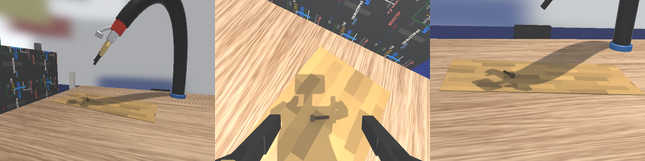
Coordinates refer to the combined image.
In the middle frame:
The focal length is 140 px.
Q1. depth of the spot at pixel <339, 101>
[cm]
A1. 34.8 cm.

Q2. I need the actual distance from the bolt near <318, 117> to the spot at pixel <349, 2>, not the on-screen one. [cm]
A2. 52.0 cm.

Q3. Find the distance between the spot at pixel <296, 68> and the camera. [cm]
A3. 35.9 cm.

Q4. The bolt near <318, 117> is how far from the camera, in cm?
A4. 31.0 cm.

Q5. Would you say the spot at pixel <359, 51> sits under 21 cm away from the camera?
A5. No.

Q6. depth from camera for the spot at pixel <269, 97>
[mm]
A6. 316 mm.

